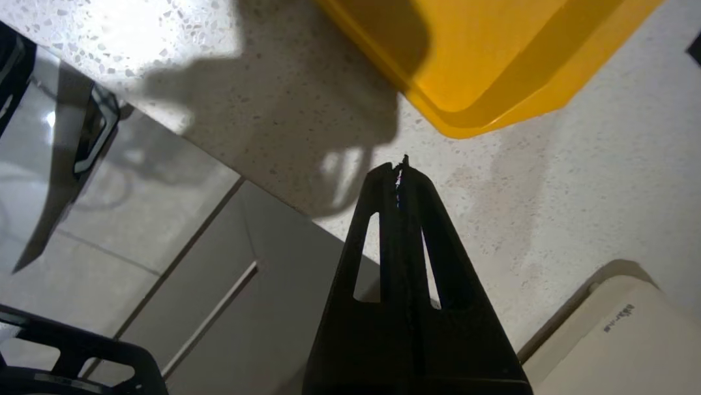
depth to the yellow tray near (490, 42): 26.9 centimeters
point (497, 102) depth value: 27.4 centimeters
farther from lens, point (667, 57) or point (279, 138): Point (667, 57)
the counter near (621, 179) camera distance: 36.9 centimeters
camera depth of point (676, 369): 32.9 centimeters
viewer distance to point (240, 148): 24.6 centimeters
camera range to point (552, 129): 31.9 centimeters
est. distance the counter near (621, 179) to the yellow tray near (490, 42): 19.9 centimeters
